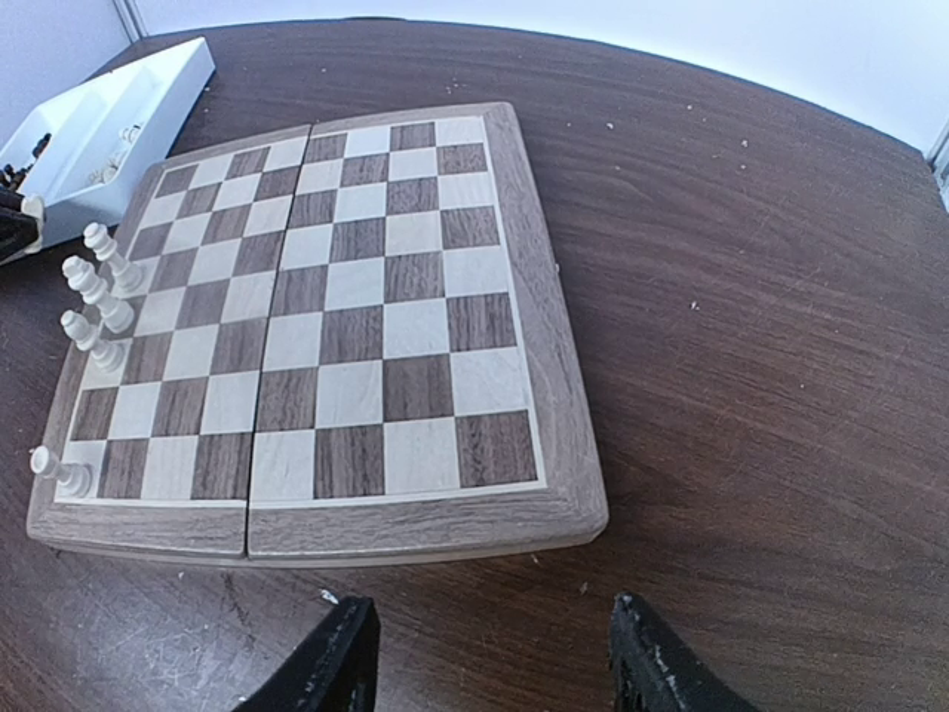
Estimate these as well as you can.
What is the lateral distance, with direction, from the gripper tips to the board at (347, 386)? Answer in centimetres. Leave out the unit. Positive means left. 6.0
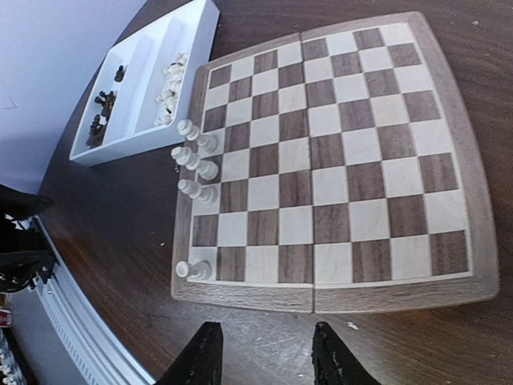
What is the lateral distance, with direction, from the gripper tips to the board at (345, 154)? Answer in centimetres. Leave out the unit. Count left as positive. -6.7
